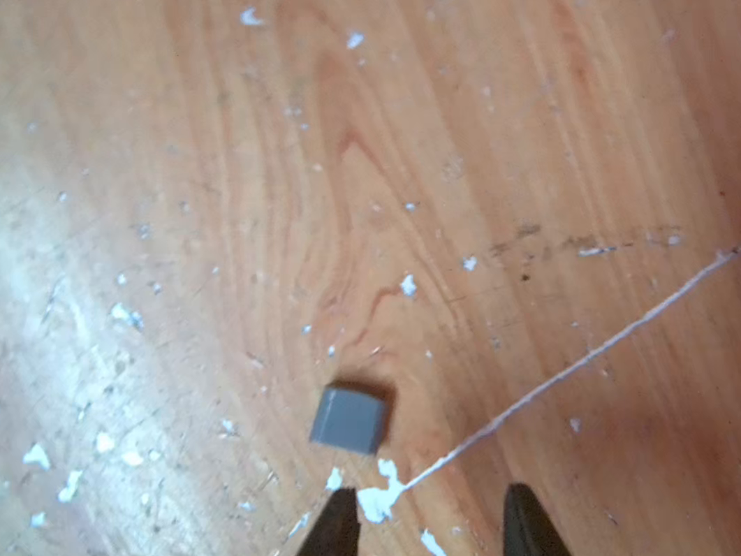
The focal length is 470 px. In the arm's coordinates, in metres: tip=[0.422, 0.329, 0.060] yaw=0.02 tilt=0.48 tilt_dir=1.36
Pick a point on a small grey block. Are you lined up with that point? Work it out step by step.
Small grey block: pixel (350, 415)
Where the gripper would land: (419, 435)
Error right in the image: about -0.020 m
Error up in the image: about 0.007 m
Image right, in the arm's axes = (cos(yaw), sin(yaw)) = (cos(0.02), sin(0.02)) = (1.000, 0.020)
Image up, in the arm's axes = (-sin(yaw), cos(yaw)) = (-0.020, 1.000)
Move = error right * image right + error up * image up = -0.020 * (1.000, 0.020) + 0.007 * (-0.020, 1.000) = (-0.020, 0.007) m
Target = tip + move = (0.422, 0.329) + (-0.020, 0.007) = (0.402, 0.336) m
Distance to move = sqrt((-0.020)^2 + 0.007^2) = 0.021 m
Lined up (within 0.02 m)? 0.021 >= 0.02, so no
